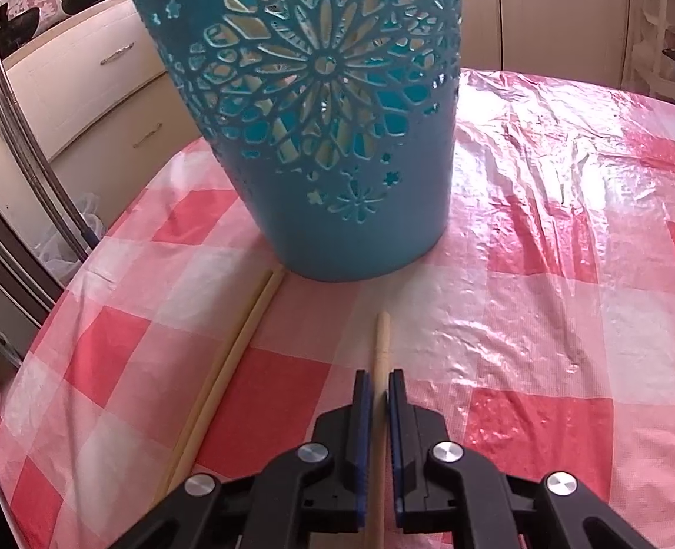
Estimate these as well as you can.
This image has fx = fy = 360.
How far apart are the point at 488,407 and the point at 583,202 in real space, point to point? Reply in plain English.
Answer:
Roughly 5.2 in in a straight line.
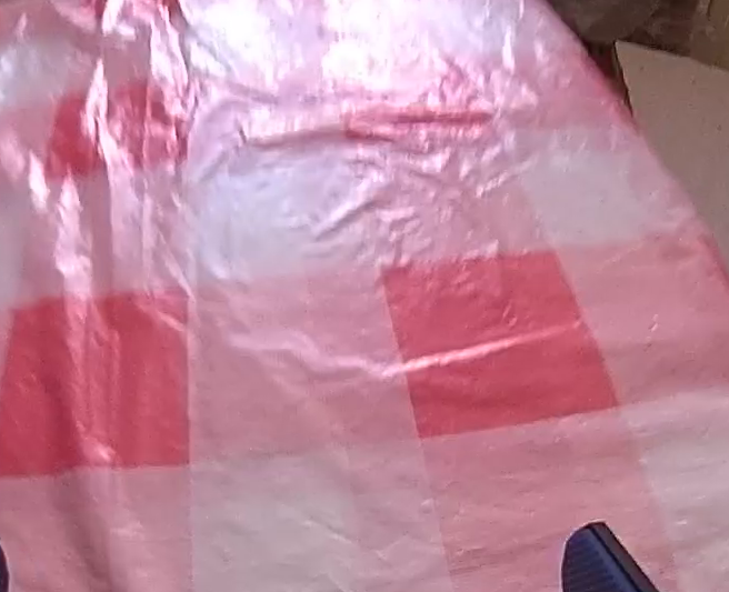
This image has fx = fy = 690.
How far apart are the point at 20,351 and the point at 292,252 in real space, point to point? Reply in plain English.
Answer:
Roughly 3.3 in in a straight line.
